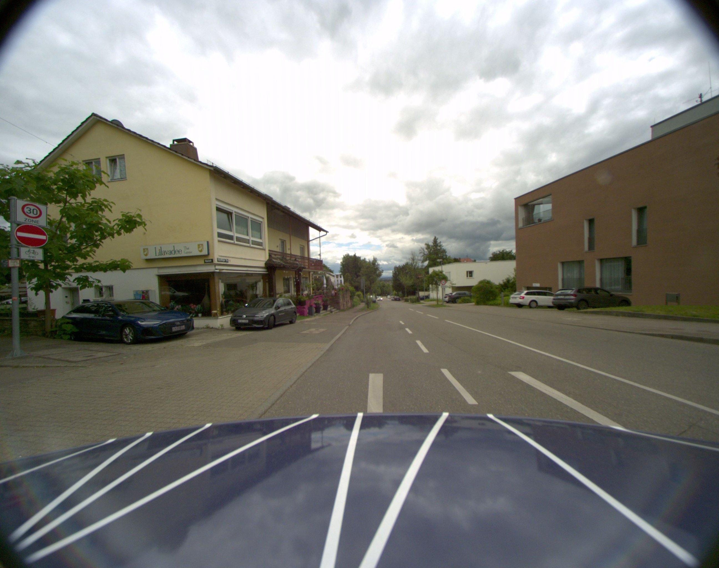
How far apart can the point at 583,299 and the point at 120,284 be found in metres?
25.4

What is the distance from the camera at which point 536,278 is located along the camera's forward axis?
987 inches

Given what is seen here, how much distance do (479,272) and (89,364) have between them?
2084 inches

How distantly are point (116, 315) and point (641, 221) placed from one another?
95.4ft

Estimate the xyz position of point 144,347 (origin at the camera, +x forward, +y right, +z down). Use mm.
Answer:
(8381, -7175, 2014)

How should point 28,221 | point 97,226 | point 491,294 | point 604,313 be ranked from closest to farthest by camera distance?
1. point 28,221
2. point 97,226
3. point 604,313
4. point 491,294

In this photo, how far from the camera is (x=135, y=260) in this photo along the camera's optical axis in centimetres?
1187

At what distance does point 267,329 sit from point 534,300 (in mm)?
19899

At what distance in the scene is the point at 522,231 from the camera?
2658cm

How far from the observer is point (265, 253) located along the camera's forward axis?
15.3 m

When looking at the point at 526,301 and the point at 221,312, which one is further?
the point at 526,301

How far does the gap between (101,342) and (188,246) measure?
4.63 meters

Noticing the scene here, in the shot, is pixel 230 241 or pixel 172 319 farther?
pixel 230 241

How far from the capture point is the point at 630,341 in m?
7.86

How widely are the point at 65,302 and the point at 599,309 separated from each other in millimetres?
28352

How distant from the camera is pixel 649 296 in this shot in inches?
648

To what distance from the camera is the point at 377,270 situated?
30760 millimetres

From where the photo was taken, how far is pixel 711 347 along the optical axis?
6.61m

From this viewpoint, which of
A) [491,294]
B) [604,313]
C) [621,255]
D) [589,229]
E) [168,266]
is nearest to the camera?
[168,266]

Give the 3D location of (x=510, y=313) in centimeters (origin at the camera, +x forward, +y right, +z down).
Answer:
(1777, 1053, 186)

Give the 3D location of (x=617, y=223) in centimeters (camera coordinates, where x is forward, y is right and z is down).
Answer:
(1800, 1831, -454)

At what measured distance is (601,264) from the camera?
768 inches

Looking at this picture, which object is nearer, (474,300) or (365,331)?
(365,331)
